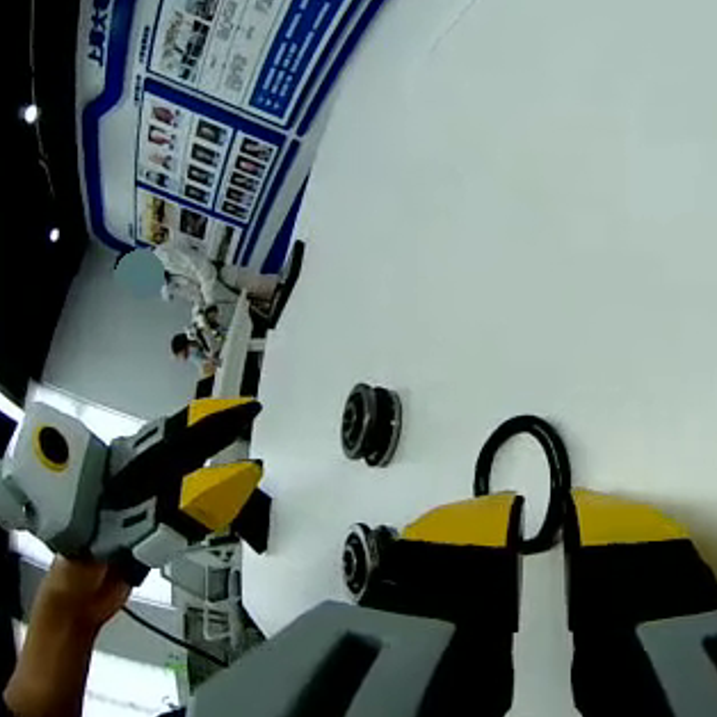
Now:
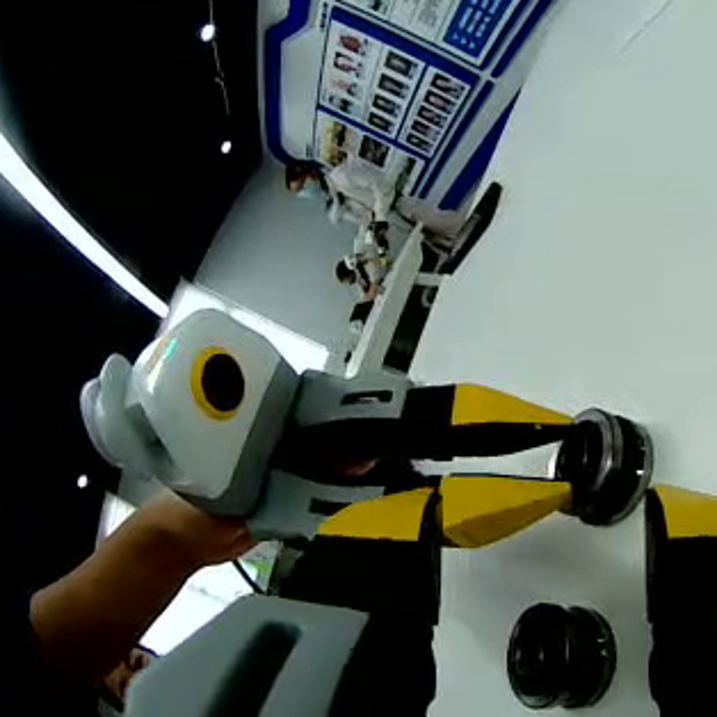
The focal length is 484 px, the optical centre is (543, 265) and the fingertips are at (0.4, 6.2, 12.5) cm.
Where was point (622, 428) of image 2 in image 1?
[377, 393]
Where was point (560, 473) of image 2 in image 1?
[343, 437]
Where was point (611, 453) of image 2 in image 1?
[369, 410]
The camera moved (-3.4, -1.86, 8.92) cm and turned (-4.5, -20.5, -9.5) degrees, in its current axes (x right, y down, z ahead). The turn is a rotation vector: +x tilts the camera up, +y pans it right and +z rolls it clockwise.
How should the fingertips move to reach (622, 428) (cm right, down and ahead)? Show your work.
Same point in image 1: (377, 393)
Lens distortion: small
Without the rotation = (377, 393) rotated by (4.5, 20.5, 9.5) degrees = (543, 334)
Shift in y = 334 - 428 = -94 px
Pixels from centre = 334 - 265 = 69 px
Depth = (focal length * move down - pixels from centre * move ahead) / shift = (484 * (-1.86) - 69 * 8.92) / (-94) = (-900.24 - 615.48) / (-94) = -1515.72 / (-94) = 16.1 cm
Right of the camera: about 2.8 cm
Down from the camera: about 5.7 cm
Offset = (right, down, depth) - fingertips = (2.8, 5.7, 16.1) - (0.4, 6.2, 12.5) = (2.4, -0.5, 3.6) cm
Between the fingers? no
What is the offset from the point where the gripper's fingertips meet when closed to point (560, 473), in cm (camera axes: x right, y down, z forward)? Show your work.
Same point in image 1: (343, 437)
Lens distortion: significant, but it mostly cancels in the depth
Without the rotation = (343, 437) rotated by (4.5, 20.5, 9.5) degrees = (509, 365)
Shift in y = 365 - 473 = -108 px
Pixels from centre = 365 - 265 = 100 px
Depth = (focal length * move down - pixels from centre * move ahead) / shift = (484 * (-1.86) - 100 * 8.92) / (-108) = (-900.24 - 892) / (-108) = -1792.24 / (-108) = 16.6 cm
Right of the camera: about 0.6 cm
Down from the camera: about 7.7 cm
Offset = (right, down, depth) - fingertips = (0.6, 7.7, 16.6) - (0.4, 6.2, 12.5) = (0.2, 1.5, 4.1) cm
Between the fingers? no
